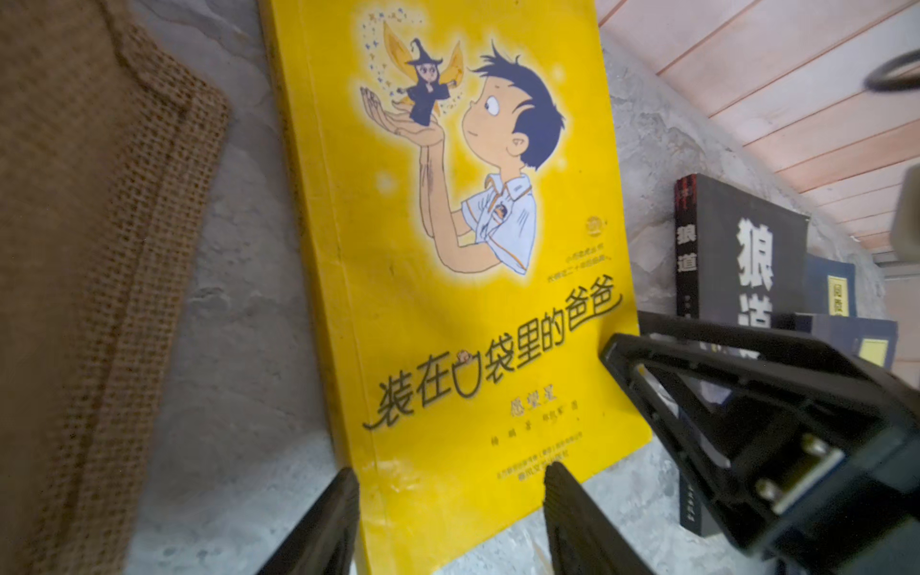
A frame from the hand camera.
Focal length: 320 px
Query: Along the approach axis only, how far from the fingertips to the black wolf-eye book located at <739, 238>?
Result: Only counting the approach direction, the black wolf-eye book located at <739, 238> is forward of the fingertip plane by 14.8 cm.
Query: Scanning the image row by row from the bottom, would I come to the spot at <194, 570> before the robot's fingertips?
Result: Yes.
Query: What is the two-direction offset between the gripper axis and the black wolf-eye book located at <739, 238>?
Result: In the tool frame, pointing the fingers straight at the black wolf-eye book located at <739, 238> calls for a shift of 19.5 cm to the right and 2.1 cm up.
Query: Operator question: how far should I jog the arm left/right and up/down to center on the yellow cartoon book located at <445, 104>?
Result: For a straight-on approach to the yellow cartoon book located at <445, 104>, shift the end effector 0.2 cm to the left and 9.3 cm up.
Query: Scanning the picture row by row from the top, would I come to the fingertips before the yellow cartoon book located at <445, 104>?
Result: No.
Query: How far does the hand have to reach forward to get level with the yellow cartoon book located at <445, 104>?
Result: Counting only the direction the gripper points, the yellow cartoon book located at <445, 104> is ahead of the jaw tips by 7.8 cm.
